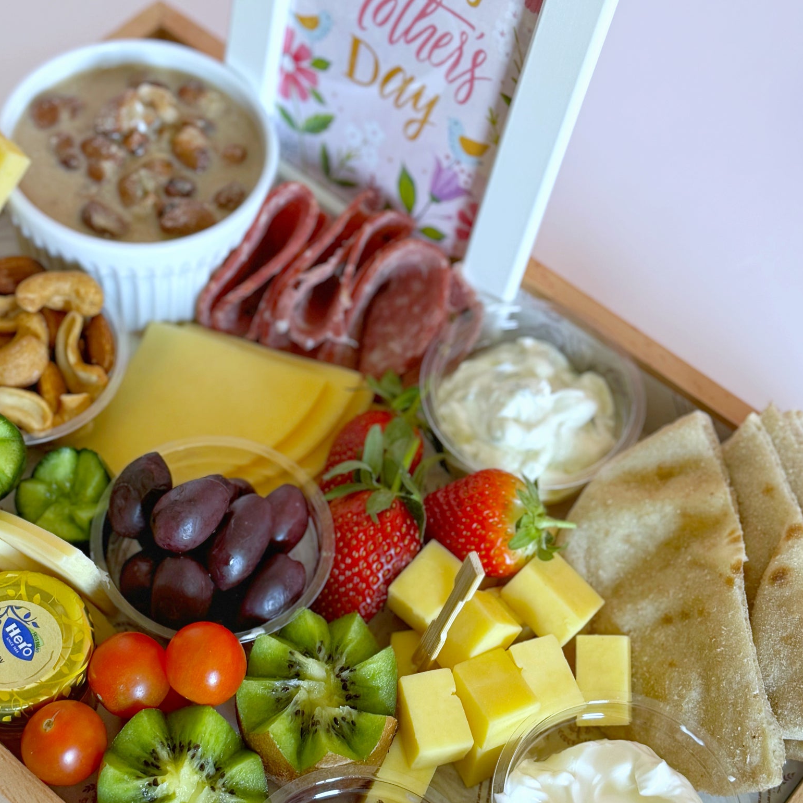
<question>What's the distance to the pita bread wedge at (680, 594) from the camera position?</question>
<answer>530 mm</answer>
<question>So how far is the floral greeting card at (403, 30) from the white ceramic ramekin at (139, 262)?</question>
<answer>105 mm</answer>
<question>Range to the yellow cheese slice at (203, 394)?</question>
<answer>579 mm</answer>
<question>Which one's nearer, the spot at (1, 464) or the spot at (752, 14)?</question>
<answer>The spot at (1, 464)</answer>
<question>Could you estimate how far the floral greeting card at (403, 30) is from the camera?</question>
<answer>564 mm</answer>
<question>how far away is the yellow cheese slice at (203, 394) from the pita bread wedge at (680, 594)</question>
<answer>156 mm</answer>
